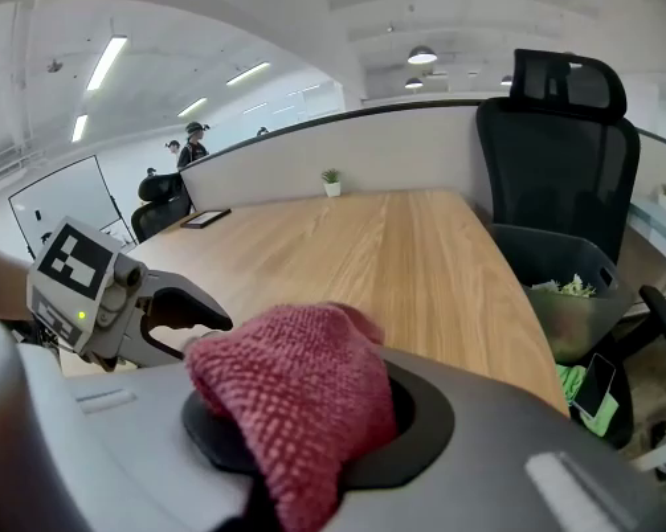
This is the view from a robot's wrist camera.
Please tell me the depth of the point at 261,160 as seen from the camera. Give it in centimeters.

67.0

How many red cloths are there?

One

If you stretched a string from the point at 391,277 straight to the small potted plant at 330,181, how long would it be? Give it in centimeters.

46.2

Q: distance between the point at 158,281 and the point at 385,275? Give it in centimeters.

28.7

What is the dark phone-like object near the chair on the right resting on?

A green cloth

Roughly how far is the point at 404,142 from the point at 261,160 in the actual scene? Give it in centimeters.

51.5

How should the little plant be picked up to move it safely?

By its pot, kept upright

